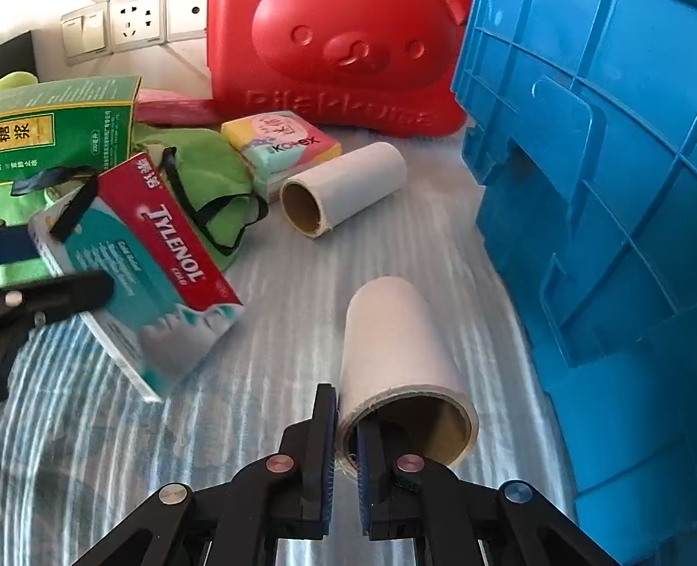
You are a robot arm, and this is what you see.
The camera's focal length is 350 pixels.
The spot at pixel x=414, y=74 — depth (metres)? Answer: 0.292 metres
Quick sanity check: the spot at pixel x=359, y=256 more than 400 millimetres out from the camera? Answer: no
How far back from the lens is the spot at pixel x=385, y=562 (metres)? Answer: 0.118 metres
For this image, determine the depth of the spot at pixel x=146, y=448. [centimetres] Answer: 13.6 centimetres
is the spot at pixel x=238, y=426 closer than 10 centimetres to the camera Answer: no
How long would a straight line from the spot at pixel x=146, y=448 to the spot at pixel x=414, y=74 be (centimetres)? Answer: 36.2 centimetres
